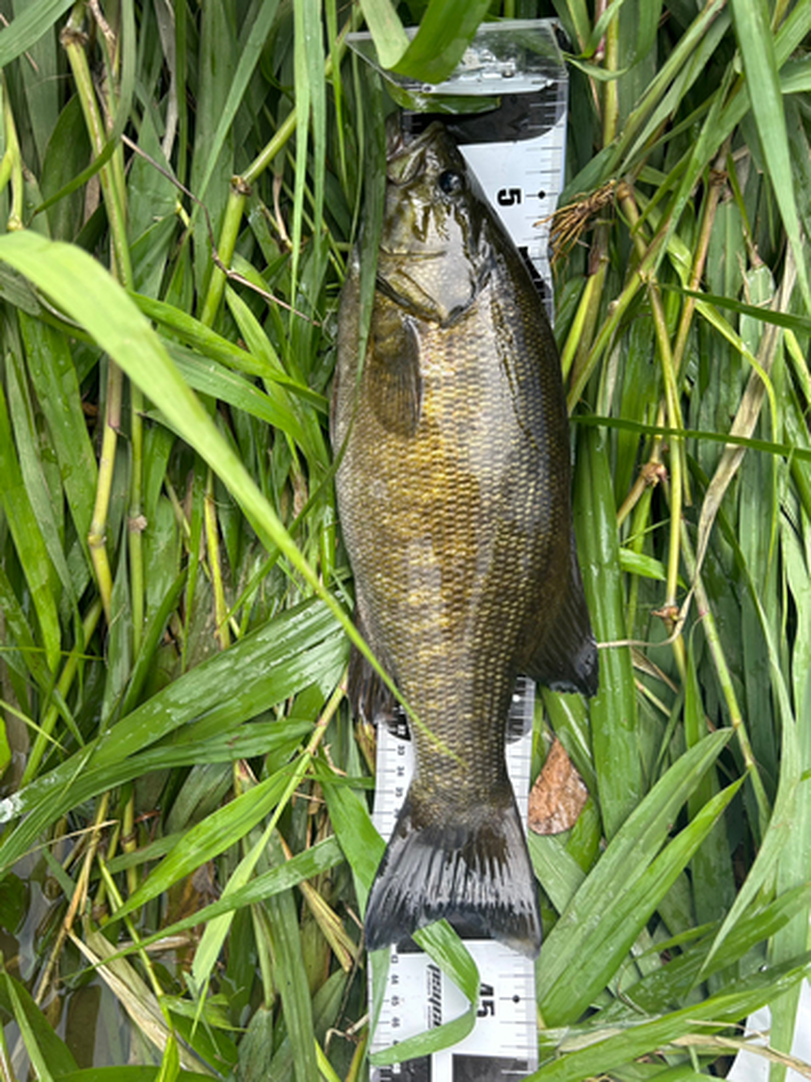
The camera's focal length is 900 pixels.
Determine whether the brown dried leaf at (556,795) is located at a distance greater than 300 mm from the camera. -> Yes
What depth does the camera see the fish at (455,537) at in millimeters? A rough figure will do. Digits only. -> 427
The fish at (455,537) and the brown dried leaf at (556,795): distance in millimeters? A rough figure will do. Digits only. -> 159
